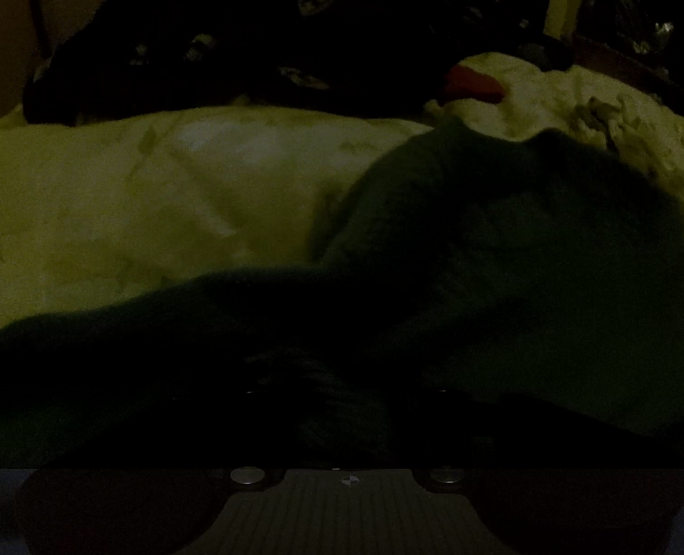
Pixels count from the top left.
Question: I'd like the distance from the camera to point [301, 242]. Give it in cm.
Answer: 15.7 cm

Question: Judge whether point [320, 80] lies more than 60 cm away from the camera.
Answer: no

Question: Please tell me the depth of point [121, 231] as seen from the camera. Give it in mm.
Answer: 124 mm

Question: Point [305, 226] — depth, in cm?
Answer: 15.8 cm

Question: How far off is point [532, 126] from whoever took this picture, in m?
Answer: 0.317 m

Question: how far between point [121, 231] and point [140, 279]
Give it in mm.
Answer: 24 mm

